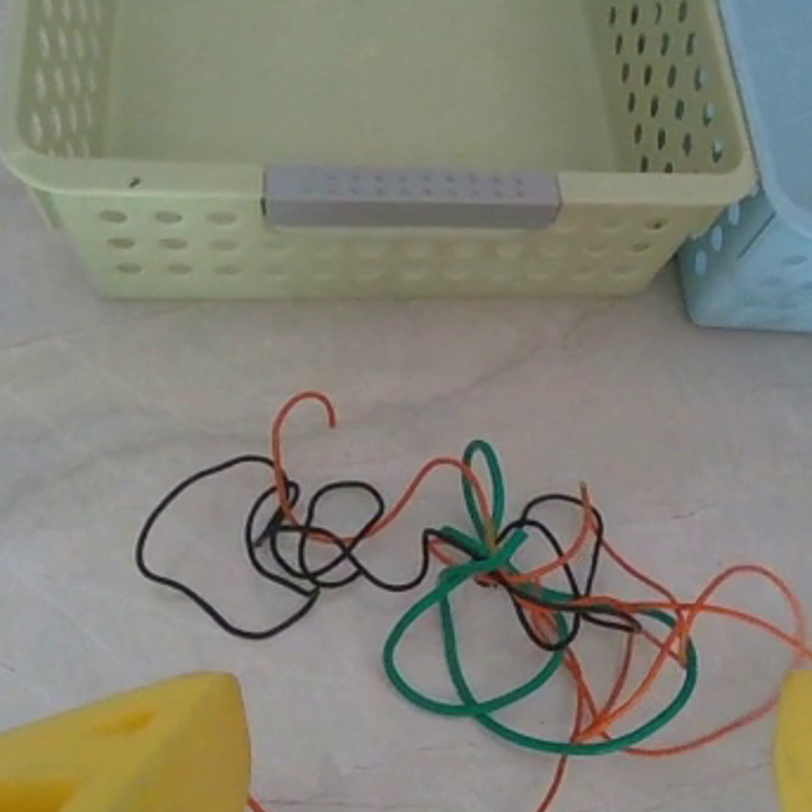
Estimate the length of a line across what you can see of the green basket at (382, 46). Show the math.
Real size ~ 20.6 cm
Edge pixels: (8, 48), (725, 48)
Apparent size = 725 - 8 = 717 px
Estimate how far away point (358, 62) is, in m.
0.362
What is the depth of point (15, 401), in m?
0.282
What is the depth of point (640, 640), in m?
0.290
